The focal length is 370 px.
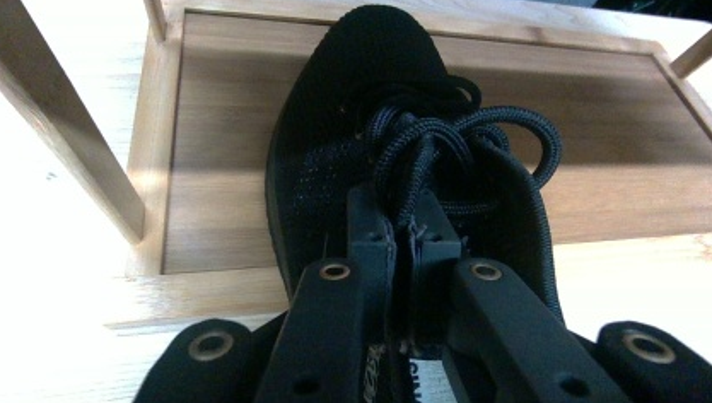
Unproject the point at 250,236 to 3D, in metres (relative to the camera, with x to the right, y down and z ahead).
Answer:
(-0.054, 0.018, 0.190)

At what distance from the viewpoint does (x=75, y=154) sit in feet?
0.366

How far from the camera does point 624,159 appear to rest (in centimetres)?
28.3

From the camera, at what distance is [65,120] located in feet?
0.346

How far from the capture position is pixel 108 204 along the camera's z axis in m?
0.138

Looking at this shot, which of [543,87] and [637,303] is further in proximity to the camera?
[543,87]

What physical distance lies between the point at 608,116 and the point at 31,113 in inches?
14.33

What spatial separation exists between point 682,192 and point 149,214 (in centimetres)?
36.2

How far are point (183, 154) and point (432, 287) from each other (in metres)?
0.172

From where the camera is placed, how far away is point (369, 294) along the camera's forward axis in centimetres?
8.1

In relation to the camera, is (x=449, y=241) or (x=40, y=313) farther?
(x=40, y=313)

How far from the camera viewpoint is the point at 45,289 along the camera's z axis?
0.161m

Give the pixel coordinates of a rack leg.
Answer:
(69, 134)

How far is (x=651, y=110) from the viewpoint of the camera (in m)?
0.323

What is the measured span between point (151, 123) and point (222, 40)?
8.5 cm

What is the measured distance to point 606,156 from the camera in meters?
0.281

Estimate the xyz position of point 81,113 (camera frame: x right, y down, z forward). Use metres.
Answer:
(-0.086, -0.028, 0.115)

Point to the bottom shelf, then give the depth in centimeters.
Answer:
(212, 168), 20.4 centimeters

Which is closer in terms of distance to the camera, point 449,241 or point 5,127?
point 449,241
